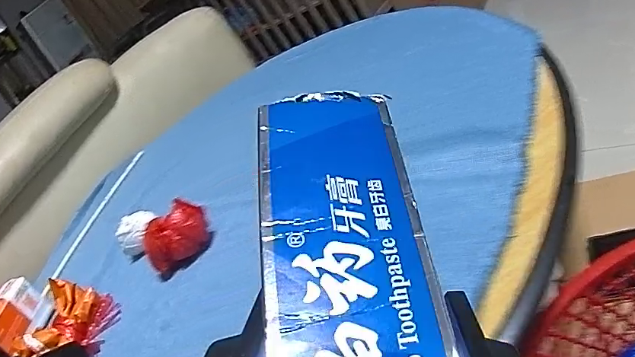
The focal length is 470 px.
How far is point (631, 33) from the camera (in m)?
1.423
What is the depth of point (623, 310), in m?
0.272
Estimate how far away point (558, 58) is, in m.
1.543
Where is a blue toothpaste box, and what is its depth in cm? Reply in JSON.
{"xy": [359, 345], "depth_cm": 9.1}
